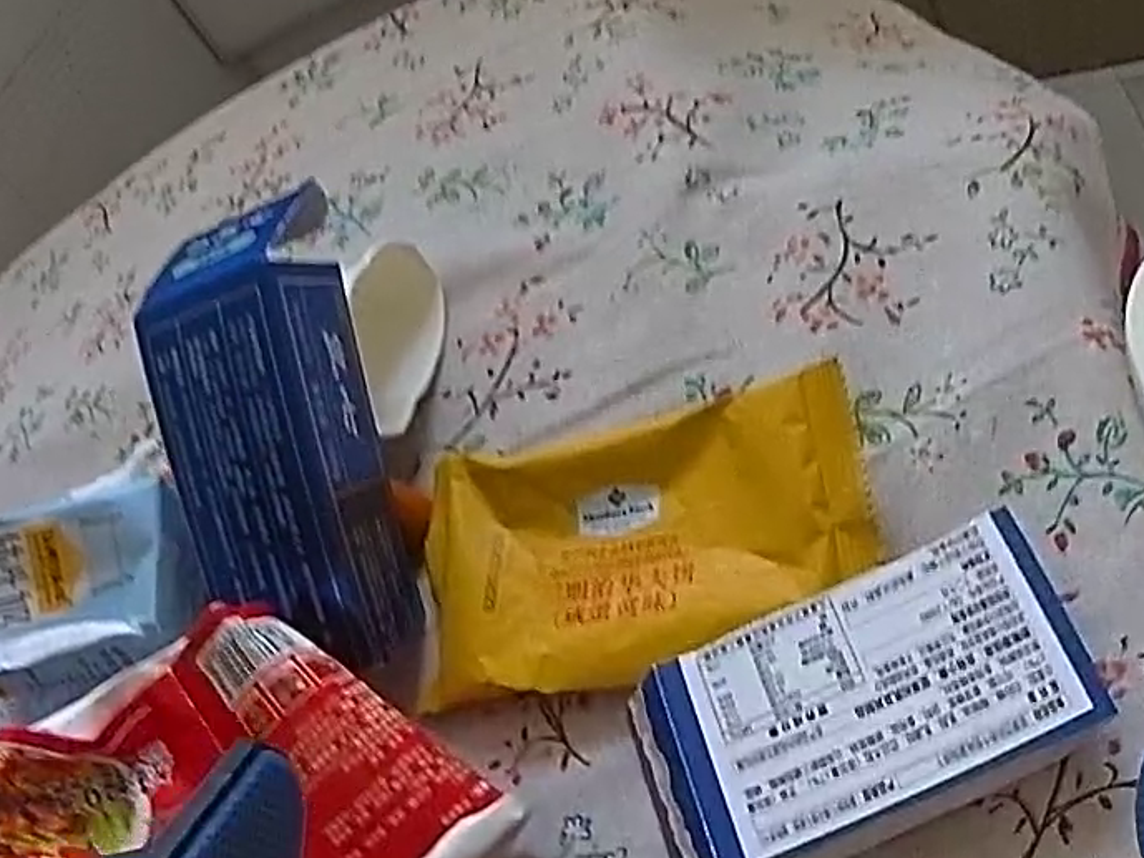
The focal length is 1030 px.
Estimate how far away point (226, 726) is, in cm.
22.0
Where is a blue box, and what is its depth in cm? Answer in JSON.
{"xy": [278, 447], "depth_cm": 25.0}
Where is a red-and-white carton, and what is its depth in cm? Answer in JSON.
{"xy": [371, 800], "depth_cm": 21.5}
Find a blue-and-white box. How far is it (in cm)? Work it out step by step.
Position in the image: (875, 712)
Edge pixels: (654, 809), (1069, 614)
Apparent size = sqrt((1069 - 654)^2 + (809 - 614)^2) = 459 px
Actual size: about 10.2 cm
Depth = focal length * actual size / apparent size = 1030 * 10.2 / 459 = 22.9 cm
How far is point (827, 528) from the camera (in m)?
0.24
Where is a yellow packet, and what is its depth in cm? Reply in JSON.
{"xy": [641, 528], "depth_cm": 26.6}
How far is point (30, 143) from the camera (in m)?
0.74
